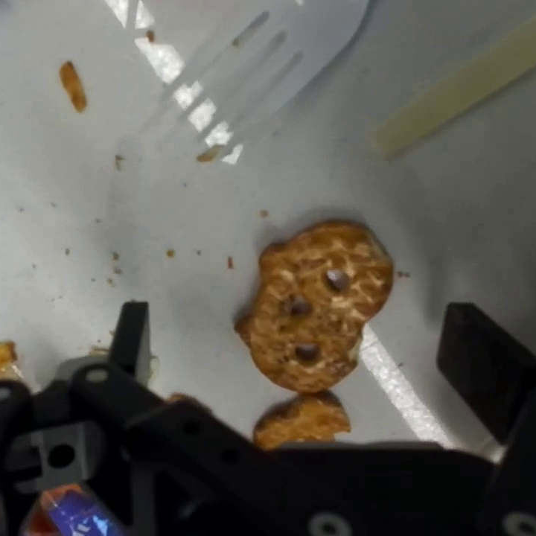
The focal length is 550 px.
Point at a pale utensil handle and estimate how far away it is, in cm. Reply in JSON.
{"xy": [483, 75], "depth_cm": 14.3}
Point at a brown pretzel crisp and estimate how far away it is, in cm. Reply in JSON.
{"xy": [321, 306], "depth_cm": 16.8}
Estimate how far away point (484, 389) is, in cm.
13.6
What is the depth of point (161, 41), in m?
0.15
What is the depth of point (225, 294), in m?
0.18
